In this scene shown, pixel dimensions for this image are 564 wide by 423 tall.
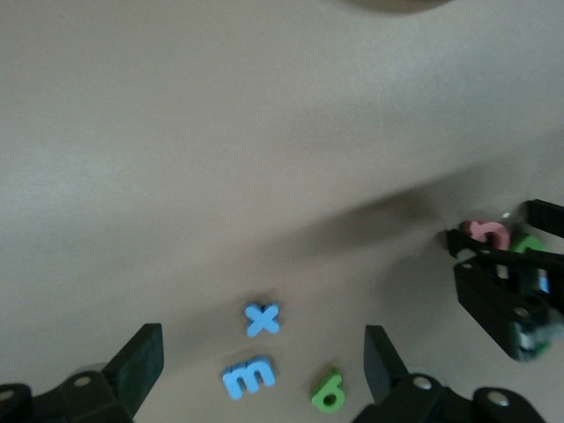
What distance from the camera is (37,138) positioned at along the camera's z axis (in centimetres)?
22.1

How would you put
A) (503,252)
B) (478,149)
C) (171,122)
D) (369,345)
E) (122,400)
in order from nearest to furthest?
(122,400) < (369,345) < (503,252) < (171,122) < (478,149)

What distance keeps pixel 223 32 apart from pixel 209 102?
1.79 inches

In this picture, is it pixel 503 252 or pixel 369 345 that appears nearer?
pixel 369 345

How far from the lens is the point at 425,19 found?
23.0 centimetres

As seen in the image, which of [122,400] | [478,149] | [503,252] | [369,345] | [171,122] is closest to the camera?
[122,400]

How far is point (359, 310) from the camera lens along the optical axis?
10.50 inches

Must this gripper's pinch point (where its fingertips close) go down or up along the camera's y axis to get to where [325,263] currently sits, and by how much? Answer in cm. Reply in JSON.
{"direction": "up", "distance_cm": 2.6}

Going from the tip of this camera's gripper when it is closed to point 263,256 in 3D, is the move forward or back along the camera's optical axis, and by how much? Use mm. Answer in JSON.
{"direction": "forward", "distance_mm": 87}

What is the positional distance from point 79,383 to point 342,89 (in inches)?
8.49

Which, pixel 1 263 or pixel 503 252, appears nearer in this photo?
pixel 503 252

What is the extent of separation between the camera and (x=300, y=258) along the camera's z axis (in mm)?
254

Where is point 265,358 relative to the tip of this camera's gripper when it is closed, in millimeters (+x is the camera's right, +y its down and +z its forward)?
(-5, 49, 101)

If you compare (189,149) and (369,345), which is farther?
(189,149)

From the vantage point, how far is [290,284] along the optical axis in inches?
10.12

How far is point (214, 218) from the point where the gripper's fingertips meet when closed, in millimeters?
106

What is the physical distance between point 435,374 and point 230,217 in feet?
0.710

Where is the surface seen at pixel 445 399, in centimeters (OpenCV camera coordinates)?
(4.8, 5.5, 10.0)

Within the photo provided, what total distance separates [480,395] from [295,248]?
164 mm

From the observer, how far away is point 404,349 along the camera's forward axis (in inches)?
10.92

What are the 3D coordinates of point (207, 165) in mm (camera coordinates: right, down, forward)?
(-53, -34, 235)

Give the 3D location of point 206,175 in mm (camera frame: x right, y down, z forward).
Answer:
(-54, -27, 236)

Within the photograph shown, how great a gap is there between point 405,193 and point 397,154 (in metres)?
0.030

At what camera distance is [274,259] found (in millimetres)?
252

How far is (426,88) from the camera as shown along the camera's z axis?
0.786 ft

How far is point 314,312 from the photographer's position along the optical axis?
0.864ft

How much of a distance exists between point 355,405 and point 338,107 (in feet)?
0.784
